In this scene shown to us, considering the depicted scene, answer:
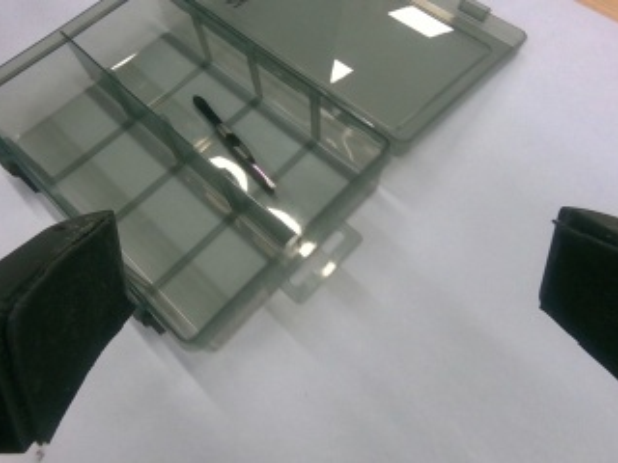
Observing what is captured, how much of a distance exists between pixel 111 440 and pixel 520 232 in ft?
0.741

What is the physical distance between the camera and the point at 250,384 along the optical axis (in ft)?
0.647

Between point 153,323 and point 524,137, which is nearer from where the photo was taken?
point 153,323

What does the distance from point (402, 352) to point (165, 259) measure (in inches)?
5.12

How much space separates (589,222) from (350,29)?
249 millimetres

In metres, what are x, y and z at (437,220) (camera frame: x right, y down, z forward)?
(0.069, -0.006, 0.228)

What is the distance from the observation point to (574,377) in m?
0.193

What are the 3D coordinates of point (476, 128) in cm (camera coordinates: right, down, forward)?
(10.0, -6.2, 25.2)

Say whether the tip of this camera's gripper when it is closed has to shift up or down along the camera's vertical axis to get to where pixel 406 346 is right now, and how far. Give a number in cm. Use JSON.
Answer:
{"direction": "down", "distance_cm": 4.9}

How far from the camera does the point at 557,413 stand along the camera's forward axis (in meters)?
0.187

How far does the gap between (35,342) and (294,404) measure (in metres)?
0.151

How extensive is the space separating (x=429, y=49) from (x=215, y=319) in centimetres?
21.9

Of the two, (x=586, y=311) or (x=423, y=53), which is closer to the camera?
(x=586, y=311)

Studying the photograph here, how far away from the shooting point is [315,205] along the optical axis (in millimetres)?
232

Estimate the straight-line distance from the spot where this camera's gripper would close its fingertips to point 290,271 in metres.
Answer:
0.109

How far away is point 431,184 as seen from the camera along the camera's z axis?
0.779 ft

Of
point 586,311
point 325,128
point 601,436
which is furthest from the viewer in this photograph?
point 325,128

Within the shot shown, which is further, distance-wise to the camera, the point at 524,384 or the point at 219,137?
the point at 219,137

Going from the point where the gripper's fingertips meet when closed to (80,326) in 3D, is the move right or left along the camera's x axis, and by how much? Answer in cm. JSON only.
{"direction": "left", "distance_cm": 4.6}

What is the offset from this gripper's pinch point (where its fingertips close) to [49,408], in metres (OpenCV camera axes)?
(-0.046, 0.020, -0.050)

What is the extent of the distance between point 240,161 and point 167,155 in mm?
45

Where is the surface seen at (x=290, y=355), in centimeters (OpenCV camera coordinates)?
(-0.9, 6.0, 20.2)

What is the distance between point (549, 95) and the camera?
26.0 cm

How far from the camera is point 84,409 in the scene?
0.194 metres

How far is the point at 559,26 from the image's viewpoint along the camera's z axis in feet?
0.931

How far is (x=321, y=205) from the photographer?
232 millimetres

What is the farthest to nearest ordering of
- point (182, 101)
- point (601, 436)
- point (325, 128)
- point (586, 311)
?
point (182, 101)
point (325, 128)
point (601, 436)
point (586, 311)
